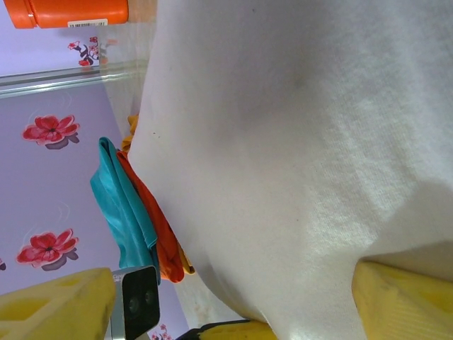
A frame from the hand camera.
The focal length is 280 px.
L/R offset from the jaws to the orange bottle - 19.1 centimetres left
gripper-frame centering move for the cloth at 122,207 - 14.2 centimetres left; 12.3 centimetres down
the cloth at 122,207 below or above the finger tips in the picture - above
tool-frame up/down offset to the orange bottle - 9.8 centimetres up
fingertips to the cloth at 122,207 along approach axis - 23.9 centimetres
